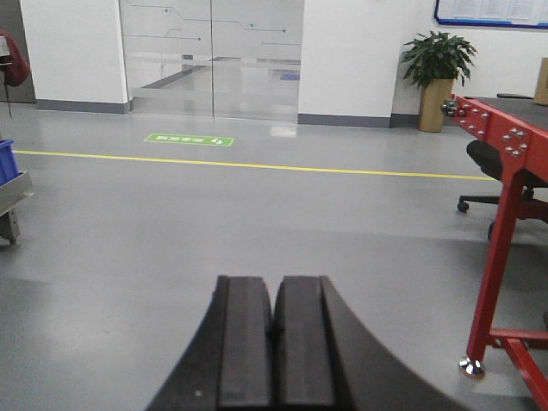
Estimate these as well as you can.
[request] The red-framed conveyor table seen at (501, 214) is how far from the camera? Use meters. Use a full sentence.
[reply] Looking through the camera, the red-framed conveyor table seen at (501, 214) is about 1.208 m away.
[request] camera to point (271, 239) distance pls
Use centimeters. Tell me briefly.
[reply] The depth of point (271, 239) is 209.3 cm.
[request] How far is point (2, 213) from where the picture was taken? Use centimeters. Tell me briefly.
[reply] Along the camera's viewing axis, point (2, 213) is 164.4 cm out.
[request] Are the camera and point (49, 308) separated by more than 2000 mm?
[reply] No
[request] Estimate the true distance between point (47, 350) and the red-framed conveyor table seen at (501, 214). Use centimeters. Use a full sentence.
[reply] The actual distance between point (47, 350) and the red-framed conveyor table seen at (501, 214) is close to 143.0 cm.
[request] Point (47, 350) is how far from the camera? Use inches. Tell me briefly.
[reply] The camera sees point (47, 350) at a depth of 54.2 in.
